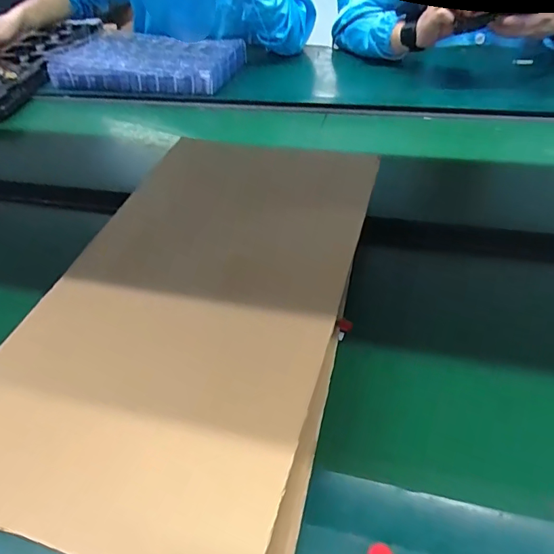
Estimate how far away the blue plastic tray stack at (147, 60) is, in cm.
94.7
